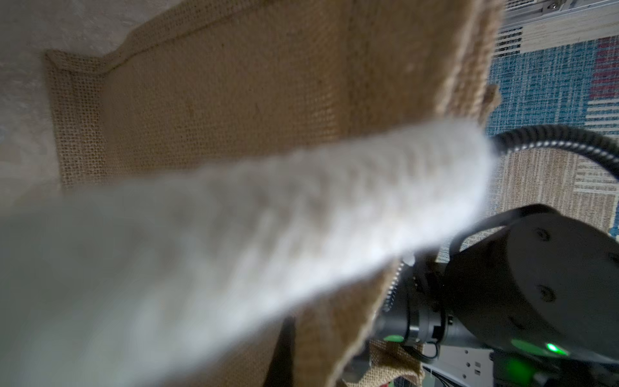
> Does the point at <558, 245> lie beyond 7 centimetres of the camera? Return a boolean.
True
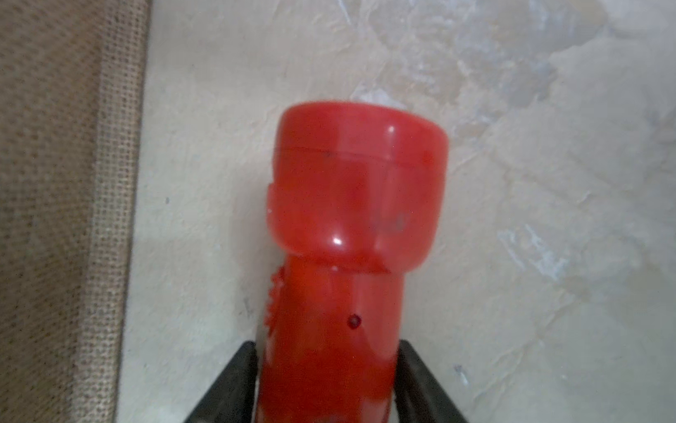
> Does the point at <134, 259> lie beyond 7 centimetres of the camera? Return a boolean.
True
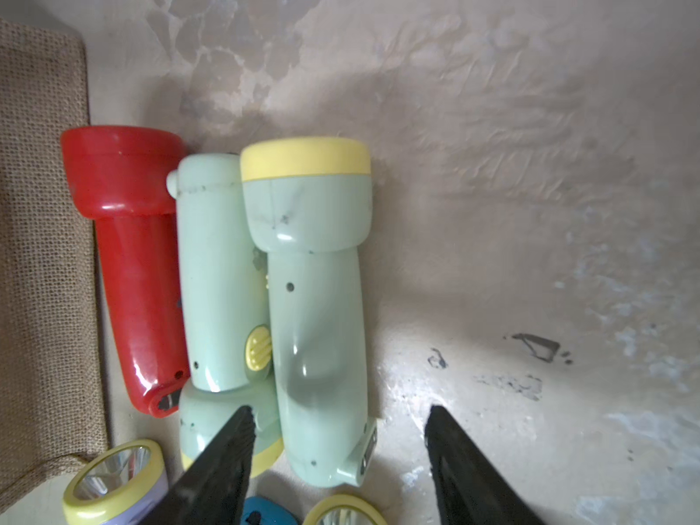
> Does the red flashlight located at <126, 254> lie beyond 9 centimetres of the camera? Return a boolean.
True
